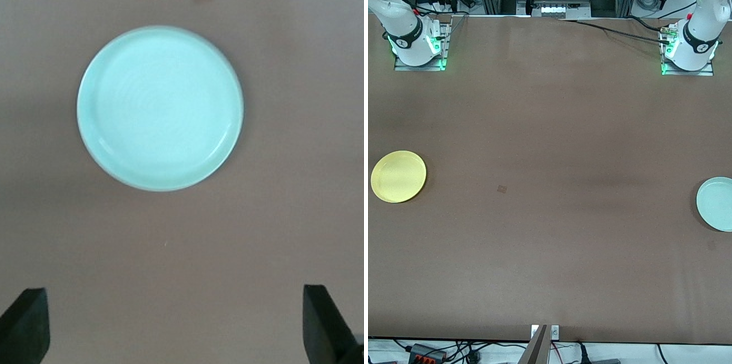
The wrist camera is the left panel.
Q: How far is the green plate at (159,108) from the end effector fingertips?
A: 348mm from the fingertips.
